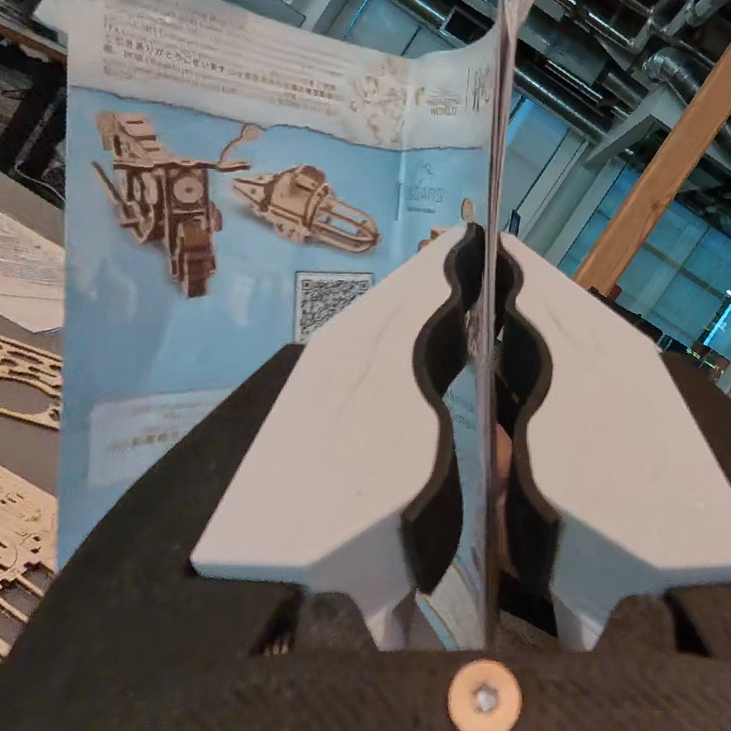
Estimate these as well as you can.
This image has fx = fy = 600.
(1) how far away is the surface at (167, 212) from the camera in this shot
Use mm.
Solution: Approx. 162 mm
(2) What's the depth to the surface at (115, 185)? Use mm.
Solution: Approx. 157 mm
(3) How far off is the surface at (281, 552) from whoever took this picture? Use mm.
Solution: Approx. 72 mm
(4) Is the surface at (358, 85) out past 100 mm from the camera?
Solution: Yes
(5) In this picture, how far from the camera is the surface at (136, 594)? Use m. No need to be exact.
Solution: Approx. 0.07 m
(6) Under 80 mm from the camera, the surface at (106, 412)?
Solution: No
